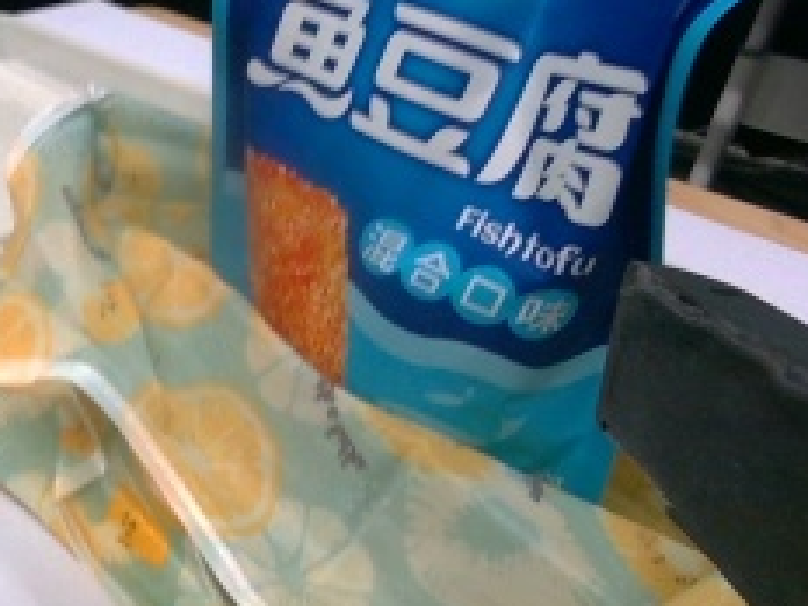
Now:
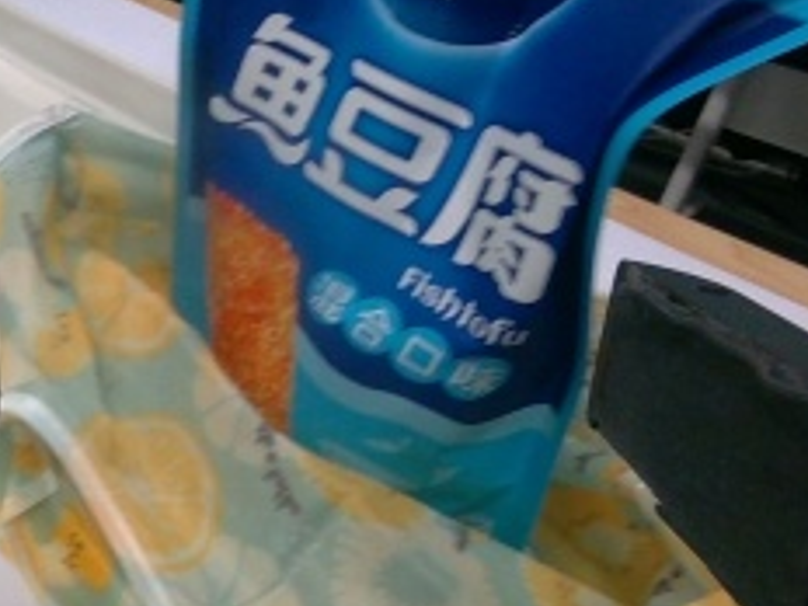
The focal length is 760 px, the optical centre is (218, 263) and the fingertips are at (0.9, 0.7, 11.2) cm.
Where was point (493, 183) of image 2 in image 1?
[550, 111]
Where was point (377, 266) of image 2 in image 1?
[432, 209]
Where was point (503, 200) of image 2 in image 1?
[562, 125]
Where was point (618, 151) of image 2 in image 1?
[687, 53]
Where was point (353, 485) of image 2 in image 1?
[419, 437]
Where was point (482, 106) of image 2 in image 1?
[531, 36]
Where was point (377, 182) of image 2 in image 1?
[428, 124]
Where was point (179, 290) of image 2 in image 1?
[221, 264]
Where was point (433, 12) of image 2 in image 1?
out of view
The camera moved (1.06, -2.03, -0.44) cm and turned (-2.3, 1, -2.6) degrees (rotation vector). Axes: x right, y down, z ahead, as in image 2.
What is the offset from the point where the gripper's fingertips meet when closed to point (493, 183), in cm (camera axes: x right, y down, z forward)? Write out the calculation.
Match in image 1: (550, 111)
Lens distortion: small
Without the rotation = (550, 111) rotated by (2.3, -1, 2.6) degrees = (544, 95)
Disparity in y = 95 - 183 = -88 px
Pixels from centre = 95 - 263 = -168 px
Depth = (focal length × move down - pixels from centre × move ahead) / disparity = (760 × (-2.03) - (-168) × (-0.44)) / (-88) = (-1542.8 - 73.92) / (-88) = -1616.72 / (-88) = 18.4 cm
Right of the camera = (x - centre x) × depth / focal length = (493 - 218) × 18.4 / 760 = 6.7 cm
Down from the camera = (y - centre y) × depth / focal length = (183 - 263) × 18.4 / 760 = -1.9 cm
Offset = (right, down, depth) - fingertips = (6.7, -1.9, 18.4) - (0.9, 0.7, 11.2) = (5.8, -2.6, 7.2) cm
Would closing now pinch that exact spot? no
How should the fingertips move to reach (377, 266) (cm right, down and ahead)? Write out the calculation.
Match in image 1: (432, 209)
Lens distortion: small
Without the rotation = (432, 209) rotated by (2.3, -1, 2.6) degrees = (421, 188)
Disparity in y = 188 - 266 = -78 px
Pixels from centre = 188 - 263 = -75 px
Depth = (focal length × move down - pixels from centre × move ahead) / disparity = (760 × (-2.03) - (-75) × (-0.44)) / (-78) = (-1542.8 - 33) / (-78) = -1575.8 / (-78) = 20.2 cm
Right of the camera = (x - centre x) × depth / focal length = (377 - 218) × 20.2 / 760 = 4.2 cm
Down from the camera = (y - centre y) × depth / focal length = (266 - 263) × 20.2 / 760 = 0.1 cm
Offset = (right, down, depth) - fingertips = (4.2, 0.1, 20.2) - (0.9, 0.7, 11.2) = (3.3, -0.6, 9.0) cm
Would closing now pinch that exact spot? no
